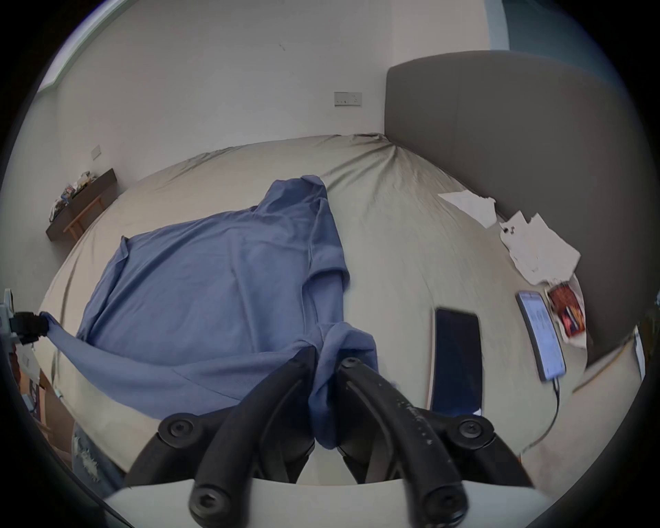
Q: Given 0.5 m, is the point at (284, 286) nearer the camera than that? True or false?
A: true
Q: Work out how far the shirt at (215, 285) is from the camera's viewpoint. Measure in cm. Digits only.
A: 26.5
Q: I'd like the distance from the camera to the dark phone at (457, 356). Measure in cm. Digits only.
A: 18.2
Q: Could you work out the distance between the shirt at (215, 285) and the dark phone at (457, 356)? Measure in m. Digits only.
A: 0.346
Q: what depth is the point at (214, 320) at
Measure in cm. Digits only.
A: 22.3
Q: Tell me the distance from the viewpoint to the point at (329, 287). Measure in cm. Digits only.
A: 25.4
